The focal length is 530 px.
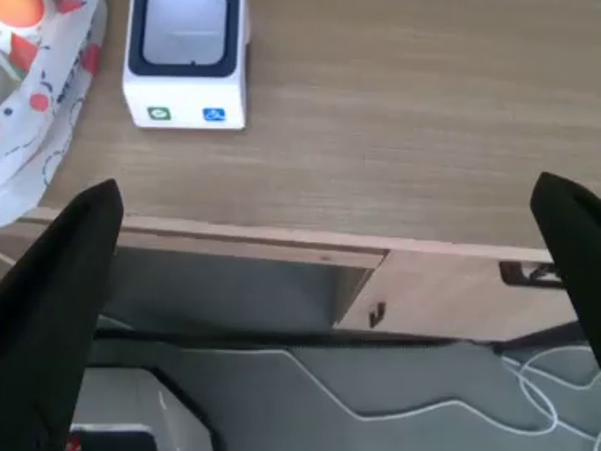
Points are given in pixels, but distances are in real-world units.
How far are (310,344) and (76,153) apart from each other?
2.415 ft

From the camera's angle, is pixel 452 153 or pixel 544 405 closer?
pixel 452 153

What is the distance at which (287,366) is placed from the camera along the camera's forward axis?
3.422ft

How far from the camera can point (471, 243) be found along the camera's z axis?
1.373 ft

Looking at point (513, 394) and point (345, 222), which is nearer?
point (345, 222)

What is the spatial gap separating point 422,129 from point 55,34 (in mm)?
307

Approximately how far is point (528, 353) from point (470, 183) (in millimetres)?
791

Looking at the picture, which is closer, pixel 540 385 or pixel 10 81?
pixel 10 81

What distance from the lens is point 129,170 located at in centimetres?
41.7

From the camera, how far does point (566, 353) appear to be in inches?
42.86

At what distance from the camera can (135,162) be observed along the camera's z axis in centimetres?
41.9

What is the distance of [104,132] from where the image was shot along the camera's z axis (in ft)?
1.400

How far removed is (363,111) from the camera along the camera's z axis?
449 millimetres

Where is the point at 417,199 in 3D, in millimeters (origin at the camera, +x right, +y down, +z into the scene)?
(94, -21, 426)

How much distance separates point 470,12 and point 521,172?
16.7 cm

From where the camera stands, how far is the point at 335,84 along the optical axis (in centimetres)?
45.6

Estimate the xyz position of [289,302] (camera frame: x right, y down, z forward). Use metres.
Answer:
(-0.026, 0.161, 1.085)

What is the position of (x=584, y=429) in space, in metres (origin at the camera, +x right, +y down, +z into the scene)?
(0.564, 0.406, 1.045)

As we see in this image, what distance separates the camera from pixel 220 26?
40.1 centimetres

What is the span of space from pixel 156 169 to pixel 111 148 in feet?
0.140

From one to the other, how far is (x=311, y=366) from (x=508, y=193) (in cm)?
70.3
